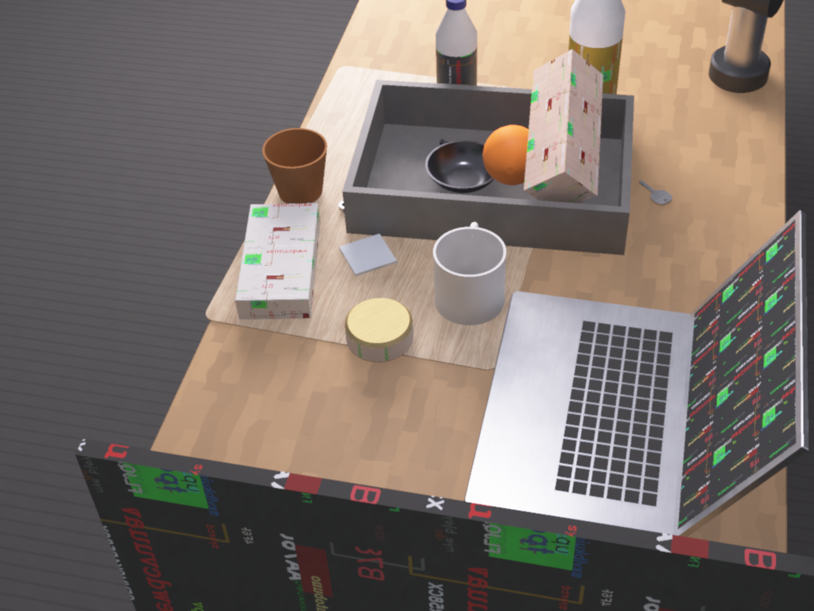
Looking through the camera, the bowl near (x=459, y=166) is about 1.7 meters away.
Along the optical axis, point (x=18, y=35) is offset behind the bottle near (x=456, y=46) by 1.4 meters.
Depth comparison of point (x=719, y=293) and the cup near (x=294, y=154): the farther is the cup near (x=294, y=154).
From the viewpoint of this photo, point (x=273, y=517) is 1.2 meters away.
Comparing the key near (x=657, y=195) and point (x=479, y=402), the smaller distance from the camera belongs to point (x=479, y=402).
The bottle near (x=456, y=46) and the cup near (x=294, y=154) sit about 0.3 meters from each other.
